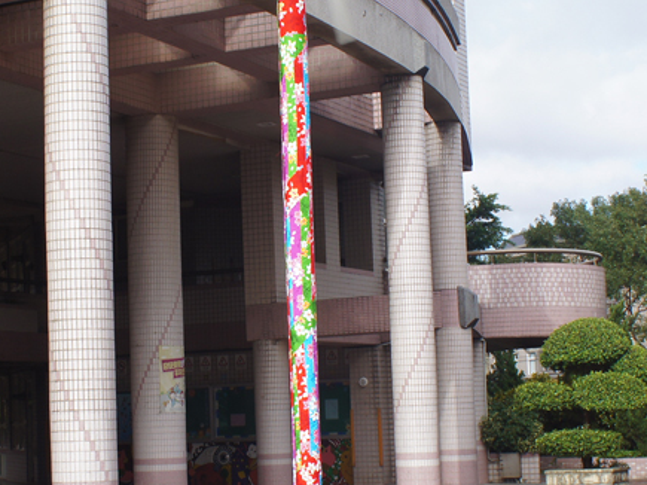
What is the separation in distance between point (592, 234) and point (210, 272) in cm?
2969

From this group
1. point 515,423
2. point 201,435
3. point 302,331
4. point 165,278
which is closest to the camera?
point 302,331

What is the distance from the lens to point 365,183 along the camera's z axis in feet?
89.6

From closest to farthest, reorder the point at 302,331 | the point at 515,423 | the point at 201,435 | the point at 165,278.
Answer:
the point at 302,331 → the point at 165,278 → the point at 515,423 → the point at 201,435

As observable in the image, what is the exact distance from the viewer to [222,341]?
995 inches

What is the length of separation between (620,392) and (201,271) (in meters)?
9.44

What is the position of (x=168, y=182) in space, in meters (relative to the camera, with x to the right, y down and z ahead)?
(-2.43, -0.95, 20.45)

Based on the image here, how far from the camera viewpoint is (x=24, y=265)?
3050cm

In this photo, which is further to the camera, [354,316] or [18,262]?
[18,262]

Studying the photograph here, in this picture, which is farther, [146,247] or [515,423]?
[515,423]

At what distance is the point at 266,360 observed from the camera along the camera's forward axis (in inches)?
905

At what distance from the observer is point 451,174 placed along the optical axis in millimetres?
22772

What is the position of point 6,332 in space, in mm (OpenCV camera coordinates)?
(-6579, 1868, 27011)

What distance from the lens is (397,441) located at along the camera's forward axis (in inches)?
740

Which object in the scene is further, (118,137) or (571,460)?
(571,460)

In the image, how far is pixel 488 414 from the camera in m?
25.2

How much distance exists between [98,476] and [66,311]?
1572 millimetres

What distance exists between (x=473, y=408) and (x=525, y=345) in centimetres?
757

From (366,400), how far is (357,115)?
6.31 metres

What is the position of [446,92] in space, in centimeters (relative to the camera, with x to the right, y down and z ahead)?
(203, -247, 2167)

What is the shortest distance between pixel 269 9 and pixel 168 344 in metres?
6.16

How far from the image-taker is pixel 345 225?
27616mm

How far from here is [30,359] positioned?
2763cm
